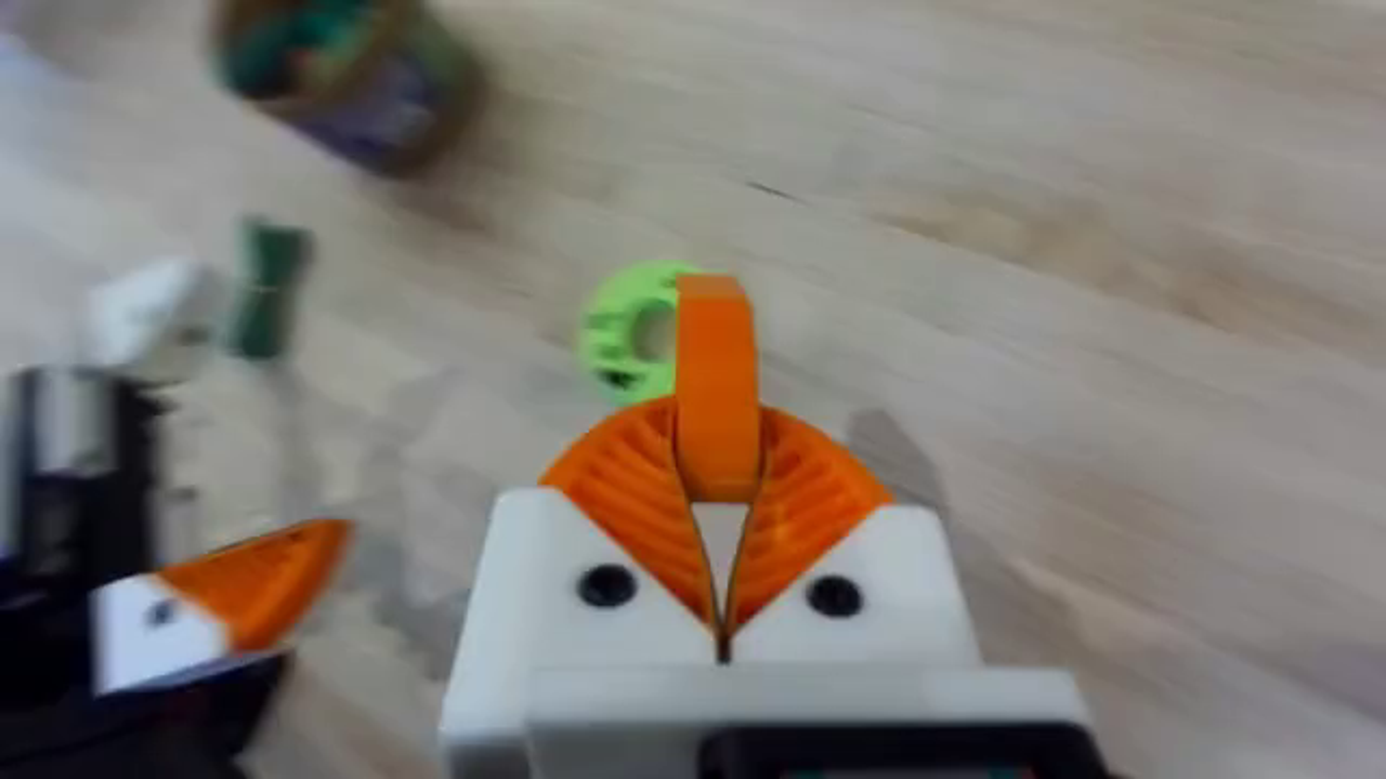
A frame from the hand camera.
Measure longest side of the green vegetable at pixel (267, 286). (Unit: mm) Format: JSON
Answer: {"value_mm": 102}
